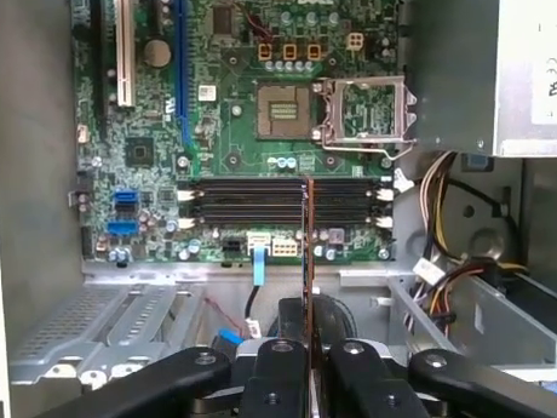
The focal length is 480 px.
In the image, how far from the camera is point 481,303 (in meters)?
0.328

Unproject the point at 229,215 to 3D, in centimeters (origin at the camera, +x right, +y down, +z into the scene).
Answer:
(-3.8, 0.4, 36.7)

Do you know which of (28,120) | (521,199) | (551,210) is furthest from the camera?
(521,199)

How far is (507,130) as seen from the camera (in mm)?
226

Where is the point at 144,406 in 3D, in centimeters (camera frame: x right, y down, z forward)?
(-2.6, 3.8, 9.4)

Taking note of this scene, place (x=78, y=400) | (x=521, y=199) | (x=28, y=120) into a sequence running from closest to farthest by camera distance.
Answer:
(x=78, y=400)
(x=28, y=120)
(x=521, y=199)

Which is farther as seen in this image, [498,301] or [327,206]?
[327,206]

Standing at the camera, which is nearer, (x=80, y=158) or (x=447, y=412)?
(x=447, y=412)

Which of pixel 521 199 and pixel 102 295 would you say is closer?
pixel 102 295

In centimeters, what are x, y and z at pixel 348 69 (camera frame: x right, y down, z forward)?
(5.2, -10.5, 35.6)

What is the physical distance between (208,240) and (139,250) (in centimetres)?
5.4

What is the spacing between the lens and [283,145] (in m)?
0.365

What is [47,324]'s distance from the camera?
12.09 inches

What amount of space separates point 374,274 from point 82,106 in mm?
263

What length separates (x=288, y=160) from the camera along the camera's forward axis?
14.29 inches

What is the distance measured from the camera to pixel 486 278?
334mm

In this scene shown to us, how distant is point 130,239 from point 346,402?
11.91 inches

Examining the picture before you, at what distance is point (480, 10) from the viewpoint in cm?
23.7

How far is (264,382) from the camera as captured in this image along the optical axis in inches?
3.88

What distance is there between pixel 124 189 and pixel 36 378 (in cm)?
15.9

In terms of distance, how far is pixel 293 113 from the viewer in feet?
1.181

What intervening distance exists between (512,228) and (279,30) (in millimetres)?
244

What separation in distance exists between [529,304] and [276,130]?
20.5cm
